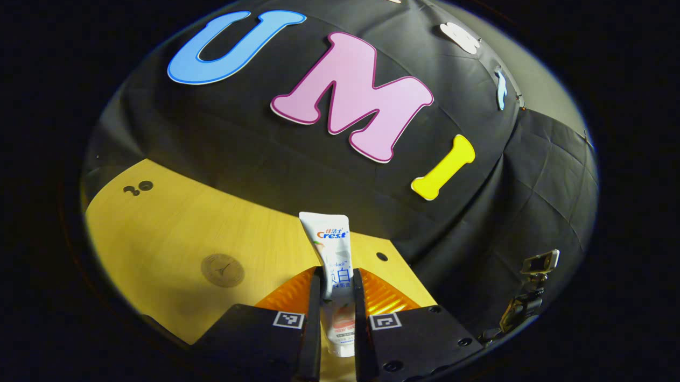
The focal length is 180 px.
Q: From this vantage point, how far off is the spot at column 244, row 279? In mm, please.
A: about 266 millimetres
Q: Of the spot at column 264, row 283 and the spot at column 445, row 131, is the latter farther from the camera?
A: yes
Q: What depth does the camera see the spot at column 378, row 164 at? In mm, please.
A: about 491 millimetres
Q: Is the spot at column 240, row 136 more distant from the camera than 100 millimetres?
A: yes
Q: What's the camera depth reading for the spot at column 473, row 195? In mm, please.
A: about 658 millimetres
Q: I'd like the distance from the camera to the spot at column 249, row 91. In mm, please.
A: about 290 millimetres
